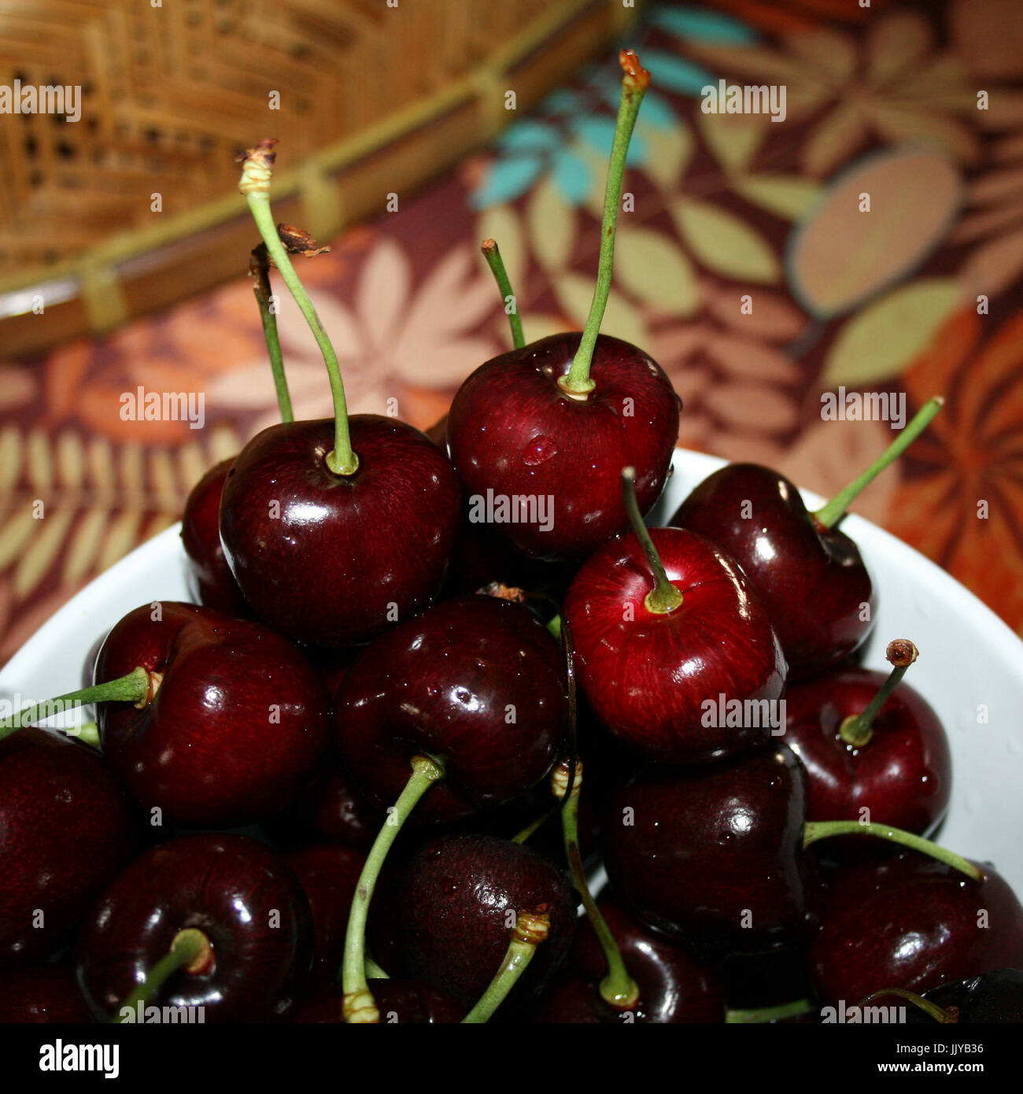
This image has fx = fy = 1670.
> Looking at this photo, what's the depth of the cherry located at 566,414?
0.188 m.
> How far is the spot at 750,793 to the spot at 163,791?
0.066 m.
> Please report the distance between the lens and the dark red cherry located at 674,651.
0.181 m.
